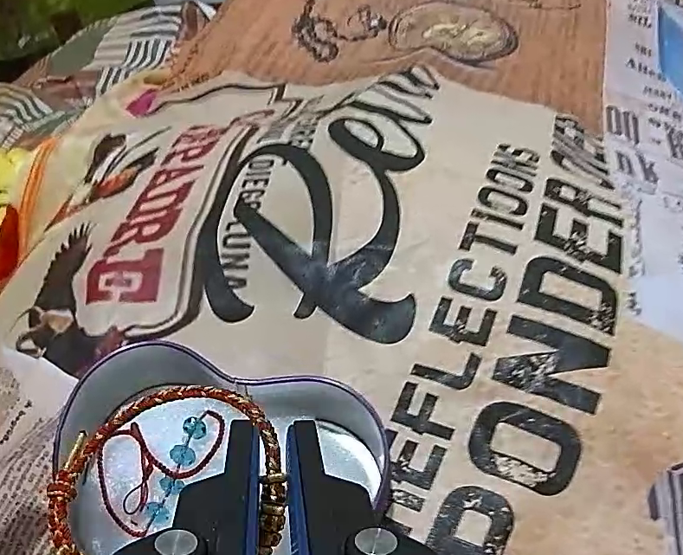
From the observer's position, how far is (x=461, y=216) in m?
0.23

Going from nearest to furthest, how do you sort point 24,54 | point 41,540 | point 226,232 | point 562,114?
point 41,540, point 226,232, point 562,114, point 24,54

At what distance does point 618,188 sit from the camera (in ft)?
0.90

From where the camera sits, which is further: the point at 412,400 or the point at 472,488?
the point at 412,400

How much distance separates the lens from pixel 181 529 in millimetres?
77

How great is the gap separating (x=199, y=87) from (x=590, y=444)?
1.435 feet

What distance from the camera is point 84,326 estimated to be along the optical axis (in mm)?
221

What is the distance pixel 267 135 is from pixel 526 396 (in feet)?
0.62

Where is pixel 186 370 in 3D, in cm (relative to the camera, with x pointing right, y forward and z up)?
(-5.0, 16.7, -3.0)

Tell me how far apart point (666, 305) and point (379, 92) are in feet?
0.72

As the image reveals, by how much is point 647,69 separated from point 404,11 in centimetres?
26.2

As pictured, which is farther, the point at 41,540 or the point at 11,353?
the point at 11,353

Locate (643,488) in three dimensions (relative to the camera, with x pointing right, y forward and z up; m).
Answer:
(0.111, 0.159, -0.072)

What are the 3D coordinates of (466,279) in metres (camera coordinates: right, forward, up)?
(0.050, 0.211, 0.000)

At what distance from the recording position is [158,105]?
47.4 cm

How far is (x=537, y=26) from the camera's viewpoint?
491 millimetres

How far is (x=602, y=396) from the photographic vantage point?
0.577ft

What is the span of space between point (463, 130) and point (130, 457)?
0.786 feet

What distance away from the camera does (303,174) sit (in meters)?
0.26

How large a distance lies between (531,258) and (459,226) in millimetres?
34

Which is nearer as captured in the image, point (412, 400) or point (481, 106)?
point (412, 400)

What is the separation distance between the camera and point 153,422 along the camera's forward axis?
15.6 cm

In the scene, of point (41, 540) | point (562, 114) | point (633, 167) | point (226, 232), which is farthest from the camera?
point (562, 114)
